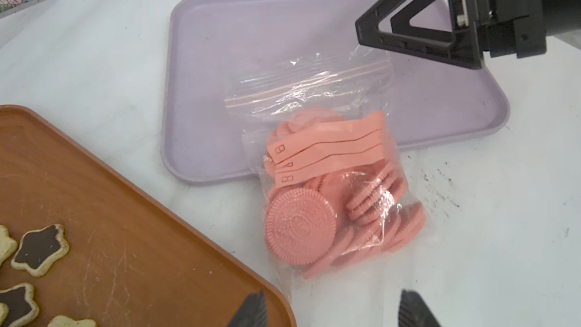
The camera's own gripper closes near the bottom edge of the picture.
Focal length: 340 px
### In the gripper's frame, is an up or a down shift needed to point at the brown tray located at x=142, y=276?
down

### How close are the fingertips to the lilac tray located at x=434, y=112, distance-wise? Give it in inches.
9.6 inches

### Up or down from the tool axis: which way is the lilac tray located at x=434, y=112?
down

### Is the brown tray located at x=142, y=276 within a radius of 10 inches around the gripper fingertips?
yes

